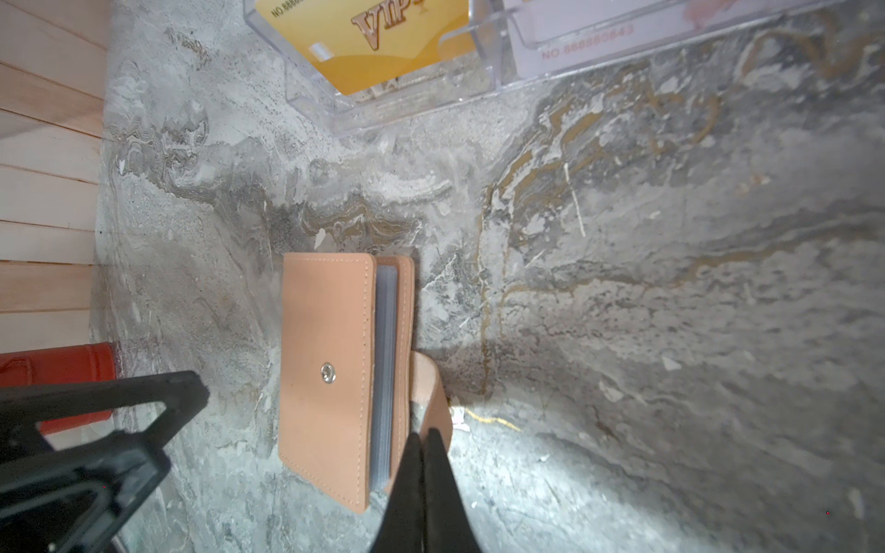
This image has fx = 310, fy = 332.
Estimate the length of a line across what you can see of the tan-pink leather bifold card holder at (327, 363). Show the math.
Physical span ≈ 10.1 cm
Edge pixels: (364, 510), (366, 254)
Span in pixels = √((366 - 364)² + (510 - 254)²) = 256 px
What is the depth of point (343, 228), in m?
0.174
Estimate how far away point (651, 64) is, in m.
0.101
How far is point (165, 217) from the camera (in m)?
0.307
